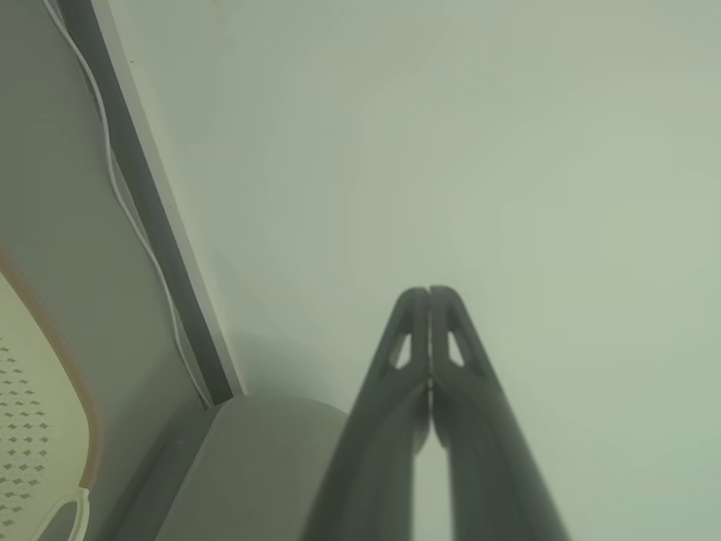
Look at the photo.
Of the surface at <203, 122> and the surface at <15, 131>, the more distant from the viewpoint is the surface at <203, 122>.
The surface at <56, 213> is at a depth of six hundred ninety-two millimetres.
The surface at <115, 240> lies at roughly seven hundred ninety-nine millimetres from the camera.
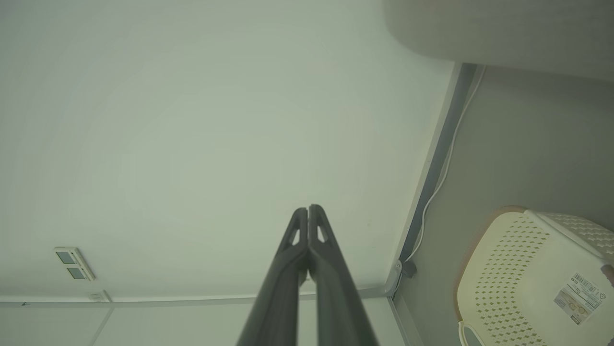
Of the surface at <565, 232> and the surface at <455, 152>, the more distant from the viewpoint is the surface at <455, 152>.
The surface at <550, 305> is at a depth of four hundred thirty-two millimetres.
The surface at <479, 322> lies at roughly four hundred ninety-three millimetres from the camera.
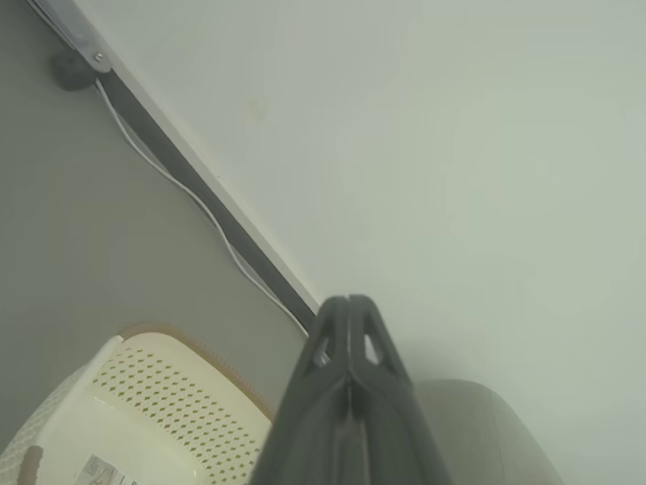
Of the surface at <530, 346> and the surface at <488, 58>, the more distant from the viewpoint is the surface at <530, 346>.
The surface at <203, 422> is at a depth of five hundred fifty millimetres.
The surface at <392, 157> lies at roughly seven hundred thirty-three millimetres from the camera.
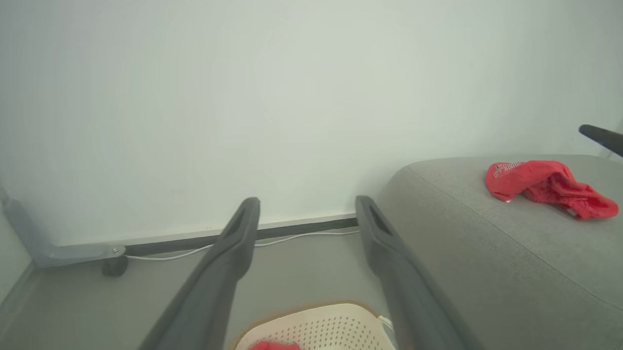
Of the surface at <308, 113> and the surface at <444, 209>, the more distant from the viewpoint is the surface at <308, 113>.
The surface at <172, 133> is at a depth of five hundred ninety-three millimetres.
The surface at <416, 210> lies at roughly six hundred twenty-four millimetres from the camera.
